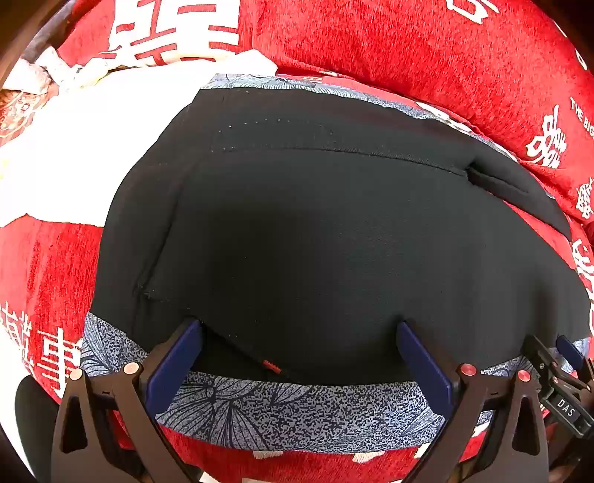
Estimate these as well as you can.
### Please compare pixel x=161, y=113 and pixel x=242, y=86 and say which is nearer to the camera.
Pixel x=161, y=113.

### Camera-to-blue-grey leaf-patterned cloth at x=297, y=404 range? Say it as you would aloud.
Four inches.

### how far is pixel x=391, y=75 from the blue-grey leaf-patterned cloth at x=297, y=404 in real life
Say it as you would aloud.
Seventeen inches.

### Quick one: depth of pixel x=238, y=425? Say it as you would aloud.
Three inches.

